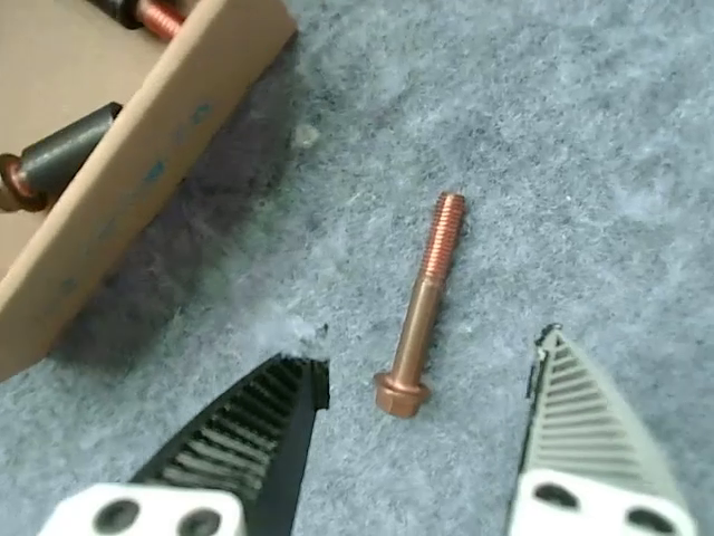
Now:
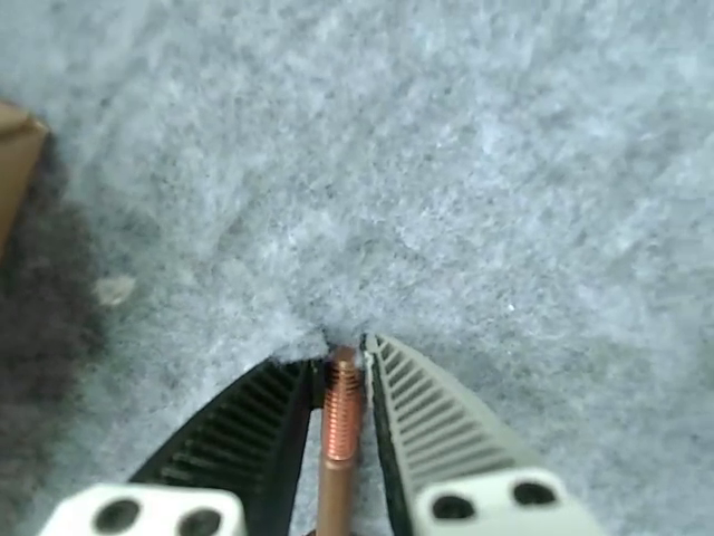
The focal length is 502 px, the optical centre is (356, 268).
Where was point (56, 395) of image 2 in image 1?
[226, 226]
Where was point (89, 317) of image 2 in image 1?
[275, 162]
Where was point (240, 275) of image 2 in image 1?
[388, 141]
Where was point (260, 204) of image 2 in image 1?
[414, 92]
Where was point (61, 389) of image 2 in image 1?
[232, 219]
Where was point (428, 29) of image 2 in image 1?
out of view
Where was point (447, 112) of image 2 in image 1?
[543, 47]
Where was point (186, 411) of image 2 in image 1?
[318, 252]
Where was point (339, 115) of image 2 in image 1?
[477, 41]
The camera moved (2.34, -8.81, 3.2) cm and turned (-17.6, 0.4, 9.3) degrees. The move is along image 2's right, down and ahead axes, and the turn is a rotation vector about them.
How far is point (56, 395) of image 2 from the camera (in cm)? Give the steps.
Match in image 1: (226, 226)
Lens distortion: small
Without the rotation = (226, 226) rotated by (17.6, -0.4, -9.3) degrees = (194, 86)
Shift in y = 86 - 395 = -309 px
Pixels from centre = 86 - 268 = -182 px
Depth = (focal length · move down - pixels from centre · move ahead) / shift = (502 · (-8.81) - (-182) · 3.2) / (-309) = (-4422.62 - (-582.4)) / (-309) = -3840.22 / (-309) = 12.4 cm
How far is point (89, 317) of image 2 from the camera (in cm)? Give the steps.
Match in image 1: (275, 162)
Lens distortion: small
Without the rotation = (275, 162) rotated by (17.6, -0.4, -9.3) degrees = (230, 2)
Shift in y = 2 - 317 = -315 px
Pixels from centre = 2 - 268 = -266 px
Depth = (focal length · move down - pixels from centre · move ahead) / shift = (502 · (-8.81) - (-266) · 3.2) / (-315) = (-4422.62 - (-851.2)) / (-315) = -3571.42 / (-315) = 11.3 cm
